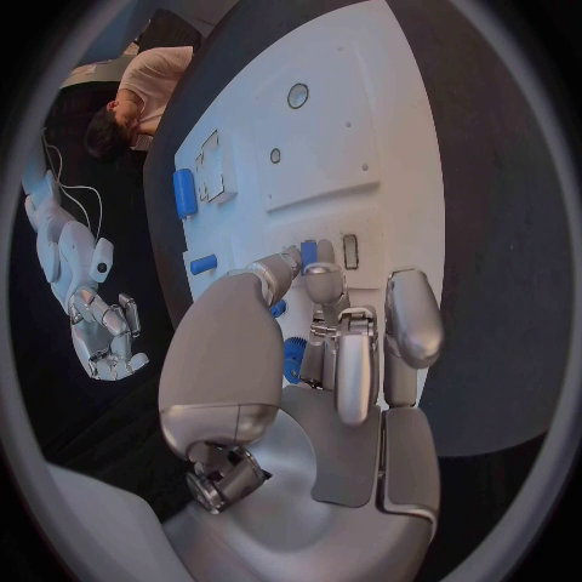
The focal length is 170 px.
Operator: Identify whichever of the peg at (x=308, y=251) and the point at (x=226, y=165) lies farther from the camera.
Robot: The point at (x=226, y=165).
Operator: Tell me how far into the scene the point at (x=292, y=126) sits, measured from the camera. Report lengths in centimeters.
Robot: 12.7 cm.
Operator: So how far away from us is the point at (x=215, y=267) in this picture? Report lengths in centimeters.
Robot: 23.0 cm.
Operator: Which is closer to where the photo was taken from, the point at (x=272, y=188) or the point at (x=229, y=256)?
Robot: The point at (x=272, y=188).
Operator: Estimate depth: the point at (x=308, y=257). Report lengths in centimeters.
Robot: 15.0 cm.
